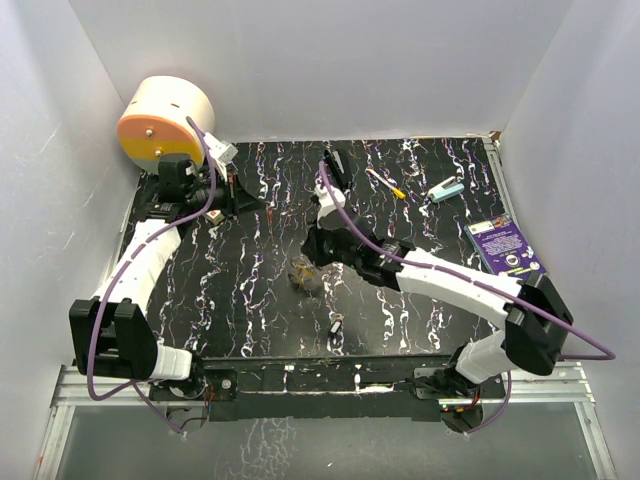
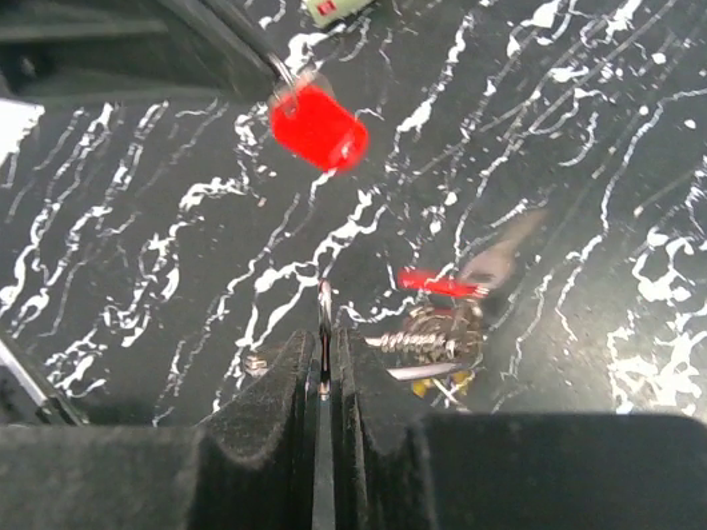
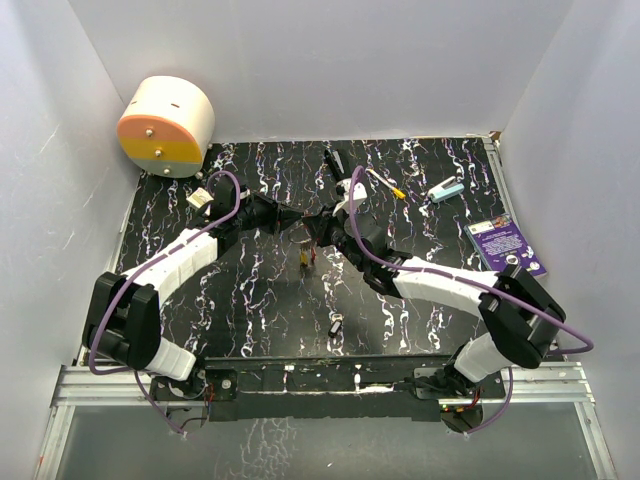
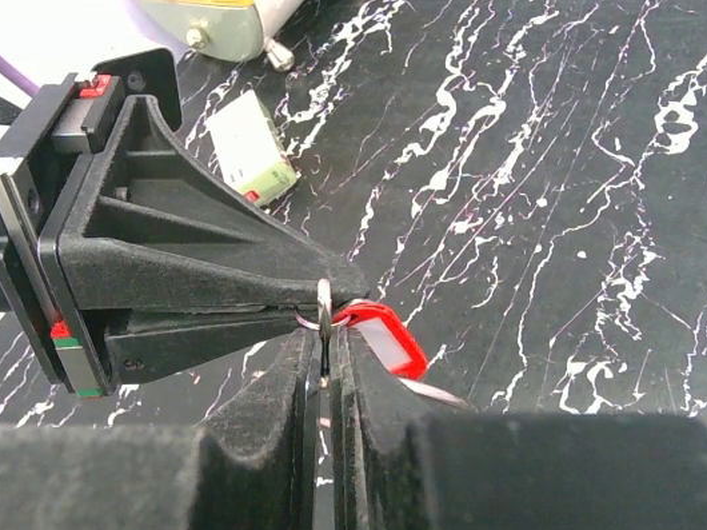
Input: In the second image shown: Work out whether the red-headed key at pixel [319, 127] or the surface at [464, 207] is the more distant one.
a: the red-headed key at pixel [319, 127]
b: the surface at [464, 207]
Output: b
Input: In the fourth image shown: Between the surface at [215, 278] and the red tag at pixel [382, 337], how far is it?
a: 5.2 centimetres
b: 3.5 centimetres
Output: a
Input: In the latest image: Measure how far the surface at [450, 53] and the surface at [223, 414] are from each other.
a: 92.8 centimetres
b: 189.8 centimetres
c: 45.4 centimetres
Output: c
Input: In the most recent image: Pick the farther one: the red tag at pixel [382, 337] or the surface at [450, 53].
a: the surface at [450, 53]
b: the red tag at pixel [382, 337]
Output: a
